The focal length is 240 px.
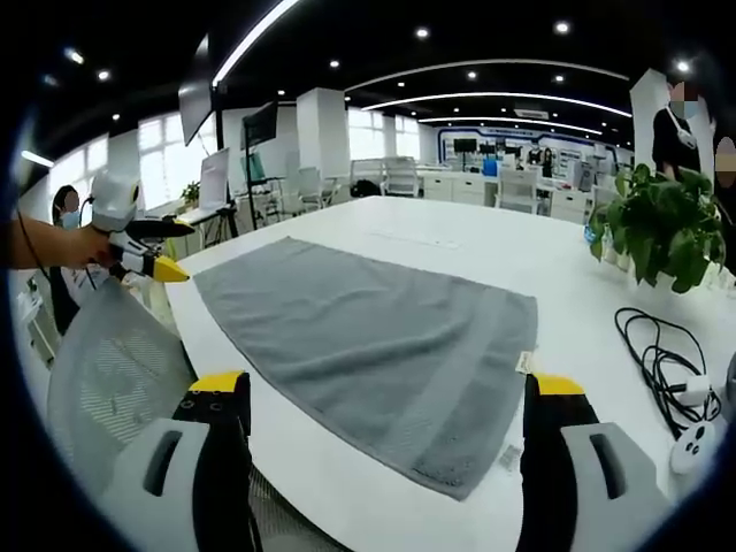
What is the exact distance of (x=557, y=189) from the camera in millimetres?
2060

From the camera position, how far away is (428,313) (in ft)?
1.19

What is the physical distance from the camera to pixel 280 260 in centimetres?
59.5

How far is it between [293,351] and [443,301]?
0.24 metres

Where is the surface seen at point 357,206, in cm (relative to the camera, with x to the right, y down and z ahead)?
(-11.7, -31.6, 118.7)

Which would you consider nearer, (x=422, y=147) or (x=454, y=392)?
(x=454, y=392)

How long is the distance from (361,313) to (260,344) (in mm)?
163

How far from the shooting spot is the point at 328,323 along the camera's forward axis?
1.153 ft

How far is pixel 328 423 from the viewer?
0.659 feet

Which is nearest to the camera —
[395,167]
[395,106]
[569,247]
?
[569,247]

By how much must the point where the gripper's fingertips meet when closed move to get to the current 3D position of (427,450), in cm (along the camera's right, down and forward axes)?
(3.0, 10.5, 4.2)

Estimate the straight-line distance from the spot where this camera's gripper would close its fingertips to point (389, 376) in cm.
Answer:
14.6

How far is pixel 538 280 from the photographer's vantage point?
42.6 cm

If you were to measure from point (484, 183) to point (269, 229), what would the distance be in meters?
2.42

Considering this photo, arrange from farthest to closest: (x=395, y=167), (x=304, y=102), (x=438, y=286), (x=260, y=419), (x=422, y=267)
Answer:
(x=304, y=102), (x=395, y=167), (x=422, y=267), (x=438, y=286), (x=260, y=419)

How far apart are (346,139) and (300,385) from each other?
16.818 ft

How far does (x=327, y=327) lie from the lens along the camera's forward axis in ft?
1.13

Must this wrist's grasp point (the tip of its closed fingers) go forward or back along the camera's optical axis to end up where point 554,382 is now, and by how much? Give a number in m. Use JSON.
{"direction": "back", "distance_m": 0.048}

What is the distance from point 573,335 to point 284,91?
17.352ft

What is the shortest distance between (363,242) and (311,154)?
170.47 inches

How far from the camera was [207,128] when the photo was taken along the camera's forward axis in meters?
3.11

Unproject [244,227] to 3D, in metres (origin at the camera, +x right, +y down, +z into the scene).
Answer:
(-1.466, -0.456, 2.302)

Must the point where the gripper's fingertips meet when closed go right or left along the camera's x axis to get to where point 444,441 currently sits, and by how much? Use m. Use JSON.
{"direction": "right", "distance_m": 0.047}

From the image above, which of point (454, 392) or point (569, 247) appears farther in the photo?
point (569, 247)

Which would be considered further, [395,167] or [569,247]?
[395,167]

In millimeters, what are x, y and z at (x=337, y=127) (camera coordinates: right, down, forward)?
(-860, -2847, 4219)

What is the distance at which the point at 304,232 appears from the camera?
0.81 metres
